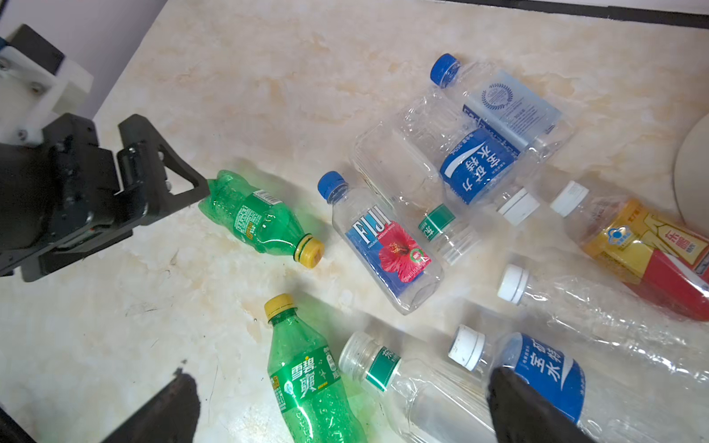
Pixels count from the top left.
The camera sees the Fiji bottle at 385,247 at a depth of 29 centimetres.
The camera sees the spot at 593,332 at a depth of 28 centimetres.
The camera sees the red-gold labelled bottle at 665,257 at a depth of 25 centimetres.
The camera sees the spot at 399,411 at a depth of 25 centimetres.
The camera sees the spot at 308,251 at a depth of 31 centimetres.
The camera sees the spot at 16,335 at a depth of 40 centimetres.
